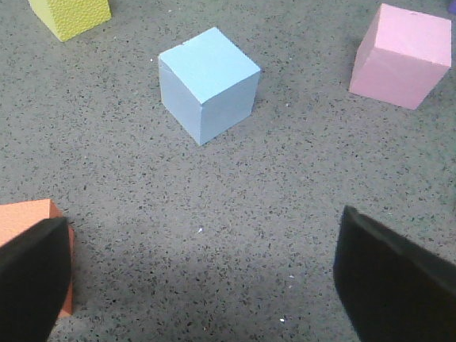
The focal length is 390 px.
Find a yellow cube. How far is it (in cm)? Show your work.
Pixel: (70, 5)
Edges: (32, 9), (109, 9)
Size in pixels = 109 - 32 = 77 px
Physical size: about 7.7 cm
Distance = focal length * physical size / size in pixels = 390 * 7.7 / 77 = 39.0 cm
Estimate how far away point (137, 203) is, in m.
0.31
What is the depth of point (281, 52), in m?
0.40
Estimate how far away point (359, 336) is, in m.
0.09
